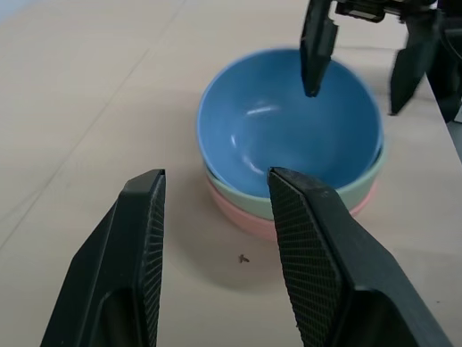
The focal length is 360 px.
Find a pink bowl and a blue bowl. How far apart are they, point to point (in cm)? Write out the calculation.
Pink bowl: pixel (239, 218), depth ≈ 27.0 cm
Blue bowl: pixel (259, 123), depth ≈ 30.8 cm
Difference in the image plane ≈ 7.9 cm
Depth difference = 30.8 - 27.0 = 3.8 cm
Straight-line distance = √(difference in the image plane² + depth difference²) = √(7.9² + 3.8²) = 8.8 cm
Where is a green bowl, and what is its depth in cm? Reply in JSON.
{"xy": [356, 192], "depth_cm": 23.3}
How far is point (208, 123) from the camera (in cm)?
28.0
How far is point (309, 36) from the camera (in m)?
0.246
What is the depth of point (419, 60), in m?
0.226
